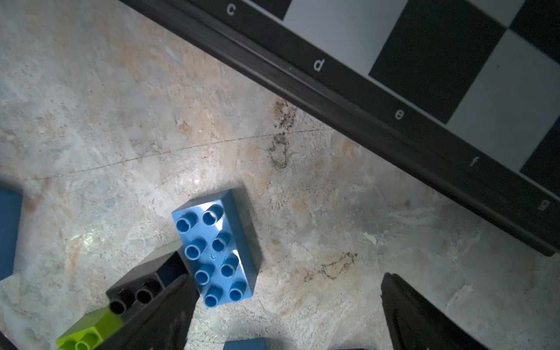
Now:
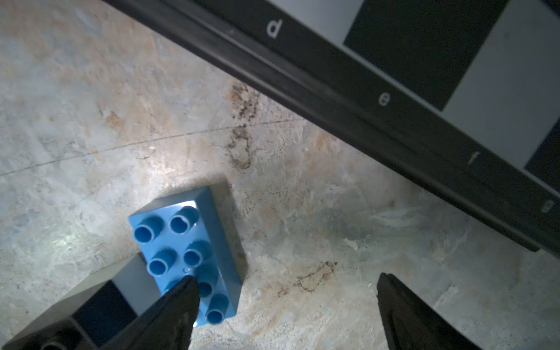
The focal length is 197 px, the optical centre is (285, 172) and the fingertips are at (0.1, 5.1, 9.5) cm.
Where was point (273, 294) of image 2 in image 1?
[299, 279]
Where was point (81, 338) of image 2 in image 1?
[160, 290]
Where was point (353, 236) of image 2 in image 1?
[372, 231]
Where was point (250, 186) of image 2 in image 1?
[285, 183]
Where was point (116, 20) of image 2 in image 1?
[193, 53]
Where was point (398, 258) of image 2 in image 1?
[413, 253]
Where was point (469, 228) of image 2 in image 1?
[482, 230]
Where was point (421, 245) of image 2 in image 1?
[435, 243]
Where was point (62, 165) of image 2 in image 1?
[144, 161]
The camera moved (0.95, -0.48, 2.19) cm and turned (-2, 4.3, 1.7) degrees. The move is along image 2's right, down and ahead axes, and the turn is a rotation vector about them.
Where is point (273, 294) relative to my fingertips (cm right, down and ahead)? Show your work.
Same point in image 1: (299, 279)
Lens distortion: small
With the camera's turn undone = (299, 279) rotated by (2, -4.3, -1.7) degrees = (287, 270)
Disparity in y = 270 - 294 = -24 px
Pixels from centre = 270 - 172 = 98 px
Depth = (focal length * move down - pixels from centre * move ahead) / disparity = (197 * (-0.48) - 98 * 2.19) / (-24) = (-94.56 - 214.62) / (-24) = -309.18 / (-24) = 12.9 cm
Right of the camera ≈ -0.8 cm
Down from the camera ≈ 7.5 cm
From the fingertips = (right, down, depth) - fingertips = (-0.8, 7.5, 12.9) - (0.1, 5.1, 9.5) = (-0.9, 2.4, 3.4) cm
Between the fingers? no
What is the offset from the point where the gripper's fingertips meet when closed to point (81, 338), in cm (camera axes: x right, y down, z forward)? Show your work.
Same point in image 1: (160, 290)
Lens distortion: small
With the camera's turn undone = (160, 290) rotated by (2, -4.3, -1.7) degrees = (145, 291)
Disparity in x = 145 - 81 = 64 px
Pixels from centre = 145 - 285 = -140 px
Depth = (focal length * move right - pixels from centre * move ahead) / disparity = (197 * 0.95 - (-140) * 2.19) / 64 = (187.15 - (-306.6)) / 64 = 493.75 / 64 = 7.7 cm
Right of the camera ≈ -8.0 cm
Down from the camera ≈ 6.1 cm
From the fingertips = (right, down, depth) - fingertips = (-8.0, 6.1, 7.7) - (0.1, 5.1, 9.5) = (-8.1, 1.0, -1.8) cm
Between the fingers? no
